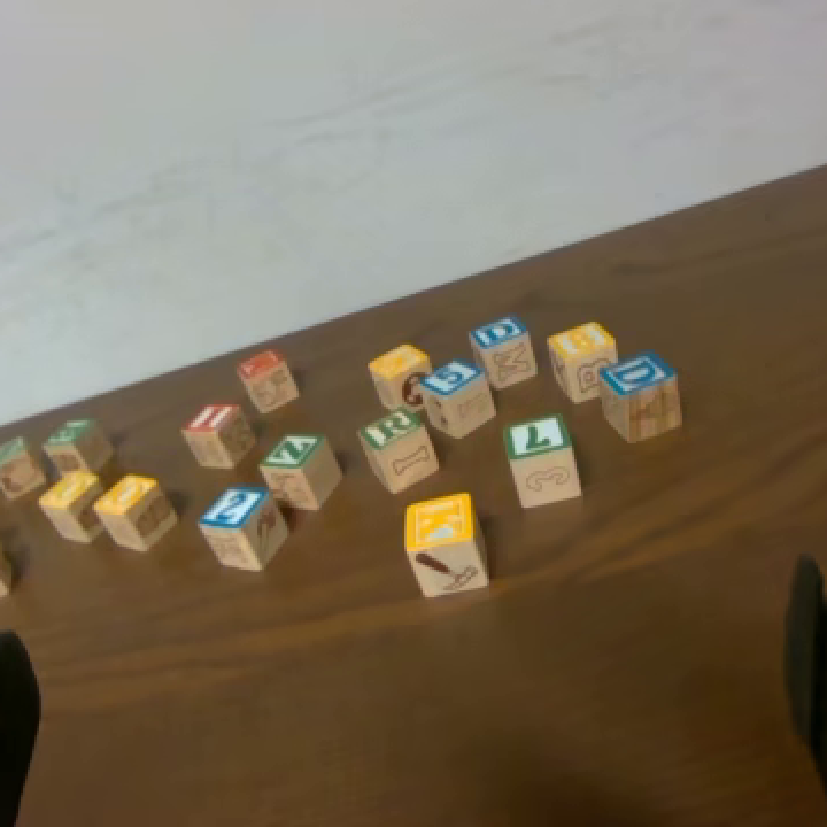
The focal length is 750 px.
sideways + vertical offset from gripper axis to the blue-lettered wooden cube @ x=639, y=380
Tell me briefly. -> Go 0.122 meters right and 0.069 meters down.
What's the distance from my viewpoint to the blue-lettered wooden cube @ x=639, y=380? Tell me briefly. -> 0.371 meters or so.
